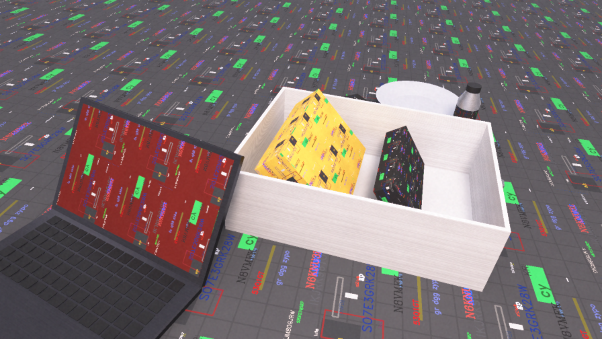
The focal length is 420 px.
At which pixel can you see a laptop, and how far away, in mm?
(118, 233), 630 mm

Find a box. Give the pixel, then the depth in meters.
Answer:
[400,171], 0.671 meters

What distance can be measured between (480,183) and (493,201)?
106 millimetres

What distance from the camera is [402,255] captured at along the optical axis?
0.613 metres

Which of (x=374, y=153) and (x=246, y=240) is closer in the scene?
(x=246, y=240)

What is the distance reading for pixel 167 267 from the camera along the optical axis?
0.597 meters

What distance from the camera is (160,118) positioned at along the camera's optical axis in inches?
37.62

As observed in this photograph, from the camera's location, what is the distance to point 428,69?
1282 millimetres

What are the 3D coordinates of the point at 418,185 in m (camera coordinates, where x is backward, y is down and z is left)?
(-0.738, 0.028, -0.205)

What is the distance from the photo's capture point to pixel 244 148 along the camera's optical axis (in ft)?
2.226

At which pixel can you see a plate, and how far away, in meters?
[418,97], 1.112 meters

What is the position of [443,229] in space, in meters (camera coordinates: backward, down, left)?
(-0.566, 0.080, -0.191)

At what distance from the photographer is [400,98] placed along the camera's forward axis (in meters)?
1.100

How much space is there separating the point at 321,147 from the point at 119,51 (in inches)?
34.24

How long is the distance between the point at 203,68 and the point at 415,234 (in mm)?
836

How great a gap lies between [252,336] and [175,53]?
0.981 metres

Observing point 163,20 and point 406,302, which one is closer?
point 406,302

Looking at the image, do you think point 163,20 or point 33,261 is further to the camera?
point 163,20

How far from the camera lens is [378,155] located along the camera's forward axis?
87.3cm

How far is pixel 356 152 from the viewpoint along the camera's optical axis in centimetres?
78.3
